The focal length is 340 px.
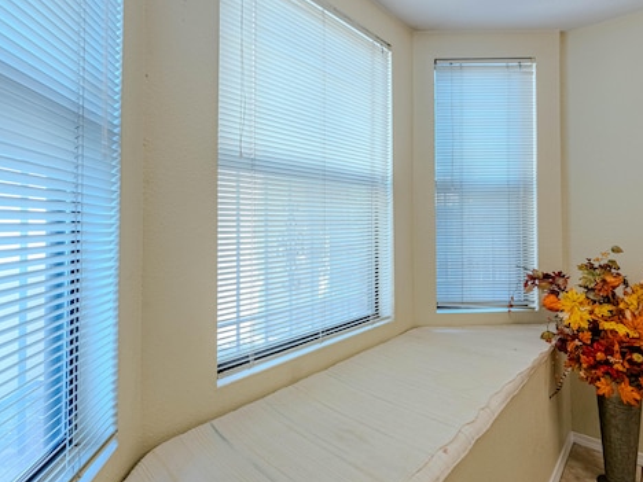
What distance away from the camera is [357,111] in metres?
1.64

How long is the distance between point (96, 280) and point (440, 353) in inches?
56.7

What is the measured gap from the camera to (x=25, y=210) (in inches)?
19.9

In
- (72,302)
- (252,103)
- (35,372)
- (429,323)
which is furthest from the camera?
(429,323)

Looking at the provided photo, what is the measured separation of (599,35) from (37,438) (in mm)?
2939

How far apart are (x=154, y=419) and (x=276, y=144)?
95 centimetres

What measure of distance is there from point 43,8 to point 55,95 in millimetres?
133

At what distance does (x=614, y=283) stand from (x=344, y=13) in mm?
1694

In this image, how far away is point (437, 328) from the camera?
198 centimetres

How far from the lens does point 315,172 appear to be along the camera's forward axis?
1390 millimetres

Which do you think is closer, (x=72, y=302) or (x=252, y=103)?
(x=72, y=302)

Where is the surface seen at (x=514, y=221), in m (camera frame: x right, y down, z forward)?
(1.12, -0.11, 2.09)

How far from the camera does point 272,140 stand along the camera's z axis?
1222 mm

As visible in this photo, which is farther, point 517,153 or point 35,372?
point 517,153

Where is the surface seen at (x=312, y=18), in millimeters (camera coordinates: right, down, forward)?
(-45, -899, 1405)

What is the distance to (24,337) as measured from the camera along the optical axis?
1.65 ft

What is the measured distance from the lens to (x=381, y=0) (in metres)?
1.74

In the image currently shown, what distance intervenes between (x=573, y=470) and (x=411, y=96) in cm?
219

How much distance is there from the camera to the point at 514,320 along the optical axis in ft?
6.81

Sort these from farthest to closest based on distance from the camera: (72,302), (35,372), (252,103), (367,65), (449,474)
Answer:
1. (367,65)
2. (252,103)
3. (449,474)
4. (72,302)
5. (35,372)

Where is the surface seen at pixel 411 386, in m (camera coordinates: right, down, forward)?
(0.32, 0.54, 1.25)

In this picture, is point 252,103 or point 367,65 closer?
point 252,103

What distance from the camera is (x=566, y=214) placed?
2122 millimetres
